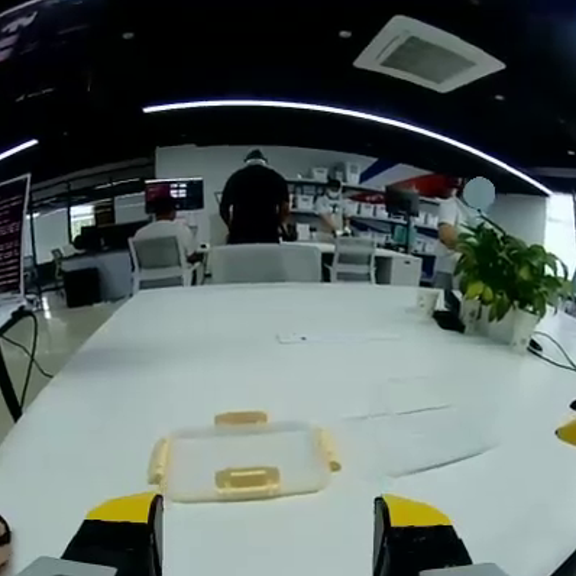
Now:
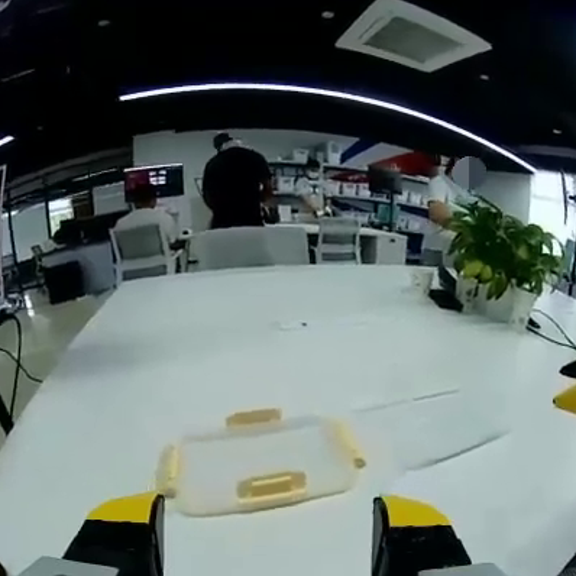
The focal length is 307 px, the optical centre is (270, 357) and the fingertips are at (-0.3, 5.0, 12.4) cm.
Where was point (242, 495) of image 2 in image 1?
[220, 485]
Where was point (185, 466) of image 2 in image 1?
[174, 458]
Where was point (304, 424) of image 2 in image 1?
[291, 428]
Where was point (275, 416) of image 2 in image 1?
[262, 418]
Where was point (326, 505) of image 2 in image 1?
[301, 502]
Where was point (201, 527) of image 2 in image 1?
[185, 513]
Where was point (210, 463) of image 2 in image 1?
[198, 457]
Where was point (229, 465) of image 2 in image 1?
[214, 459]
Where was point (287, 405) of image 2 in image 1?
[275, 410]
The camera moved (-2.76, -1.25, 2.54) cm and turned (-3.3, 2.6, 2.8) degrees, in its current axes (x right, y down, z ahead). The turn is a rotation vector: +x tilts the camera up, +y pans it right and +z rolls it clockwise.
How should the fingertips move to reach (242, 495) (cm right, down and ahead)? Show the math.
Match in image 1: (220, 485)
Lens distortion: small
With the camera's turn undone = (220, 485) rotated by (3.3, -2.6, -2.8) degrees = (213, 468)
Shift in x = 213 - 242 = -29 px
Pixels from centre = 213 - 270 = -57 px
Depth = (focal length * move right - pixels from centre * move ahead) / shift = (307 * (-2.76) - (-57) * 2.54) / (-29) = (-847.32 - (-144.78)) / (-29) = -702.54 / (-29) = 24.2 cm
Right of the camera ~ -2.4 cm
Down from the camera ~ 11.8 cm
From the fingertips = (right, down, depth) - fingertips = (-2.4, 11.8, 24.2) - (-0.3, 5.0, 12.4) = (-2.1, 6.8, 11.8) cm
Between the fingers? no
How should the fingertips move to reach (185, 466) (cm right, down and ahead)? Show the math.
Match in image 1: (174, 458)
Lens distortion: small
With the camera's turn undone = (174, 458) rotated by (3.3, -2.6, -2.8) degrees = (165, 445)
Shift in y = 445 - 466 = -21 px
Pixels from centre = 445 - 357 = 88 px
Depth = (focal length * move down - pixels from centre * move ahead) / shift = (307 * (-1.25) - 88 * 2.54) / (-21) = (-383.75 - 223.52) / (-21) = -607.27 / (-21) = 28.9 cm
Right of the camera ~ -8.6 cm
Down from the camera ~ 11.1 cm
From the fingertips = (right, down, depth) - fingertips = (-8.6, 11.1, 28.9) - (-0.3, 5.0, 12.4) = (-8.3, 6.1, 16.5) cm
Between the fingers? no
